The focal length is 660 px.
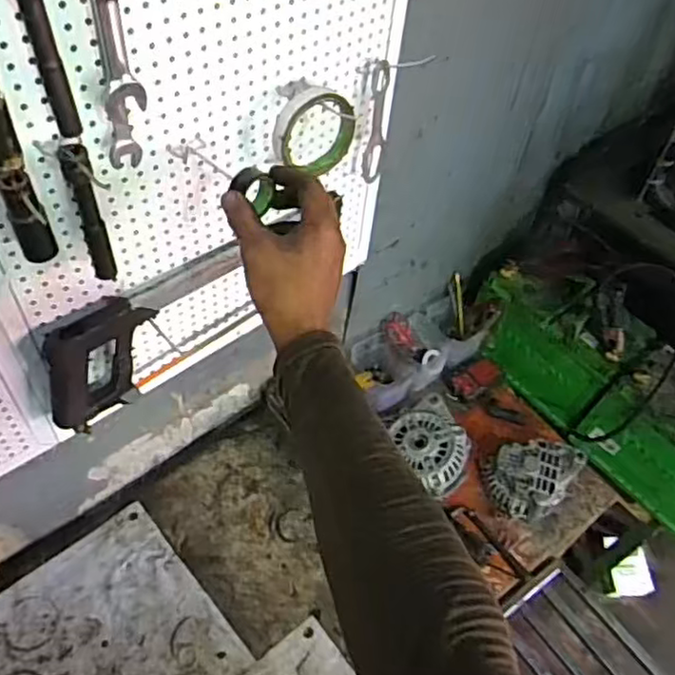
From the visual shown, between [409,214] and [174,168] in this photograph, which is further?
[409,214]

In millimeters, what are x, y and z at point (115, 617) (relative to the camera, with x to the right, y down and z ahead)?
(-307, 387, 923)

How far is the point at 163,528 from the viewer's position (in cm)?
100.6

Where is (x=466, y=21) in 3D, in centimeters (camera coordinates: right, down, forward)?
(16.0, -39.3, 82.0)

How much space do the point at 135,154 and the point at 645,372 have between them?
3.142 feet

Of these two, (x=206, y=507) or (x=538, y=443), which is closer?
(x=206, y=507)

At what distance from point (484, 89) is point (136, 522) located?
0.82 meters

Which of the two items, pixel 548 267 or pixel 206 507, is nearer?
pixel 206 507

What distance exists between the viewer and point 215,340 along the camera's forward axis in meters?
0.87

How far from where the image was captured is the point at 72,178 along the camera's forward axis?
51.8 cm

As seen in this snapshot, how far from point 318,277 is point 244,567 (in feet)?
2.10

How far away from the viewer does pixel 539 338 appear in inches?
51.32

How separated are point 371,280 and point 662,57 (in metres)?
0.81

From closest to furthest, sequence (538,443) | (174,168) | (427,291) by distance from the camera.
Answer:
(174,168), (538,443), (427,291)

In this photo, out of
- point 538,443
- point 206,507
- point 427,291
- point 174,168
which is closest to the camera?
point 174,168

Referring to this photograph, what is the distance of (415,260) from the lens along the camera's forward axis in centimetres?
119.5

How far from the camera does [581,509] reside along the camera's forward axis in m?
1.18

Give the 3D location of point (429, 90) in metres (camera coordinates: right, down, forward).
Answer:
(0.120, -0.321, 0.861)

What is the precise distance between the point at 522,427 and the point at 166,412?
0.67 metres

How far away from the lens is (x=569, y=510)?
117.4cm

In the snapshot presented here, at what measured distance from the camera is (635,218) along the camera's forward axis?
1.25 metres

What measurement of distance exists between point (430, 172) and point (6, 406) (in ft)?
2.19

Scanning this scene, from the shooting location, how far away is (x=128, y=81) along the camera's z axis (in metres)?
0.50
